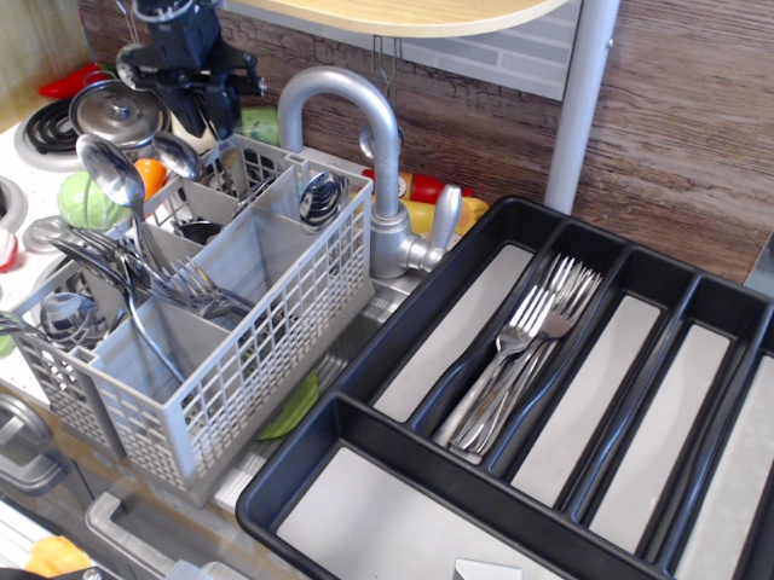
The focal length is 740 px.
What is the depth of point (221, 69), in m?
0.502
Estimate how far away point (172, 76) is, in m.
0.528
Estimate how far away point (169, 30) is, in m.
0.480
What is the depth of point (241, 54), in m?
0.506
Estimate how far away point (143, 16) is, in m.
0.465
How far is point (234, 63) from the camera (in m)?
0.502
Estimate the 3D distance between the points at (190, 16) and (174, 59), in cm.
3.3
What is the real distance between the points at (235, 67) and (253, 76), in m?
0.016
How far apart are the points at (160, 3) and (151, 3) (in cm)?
0.5
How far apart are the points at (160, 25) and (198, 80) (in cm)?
5.2
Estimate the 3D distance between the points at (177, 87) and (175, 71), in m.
0.025
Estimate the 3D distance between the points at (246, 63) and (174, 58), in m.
0.048
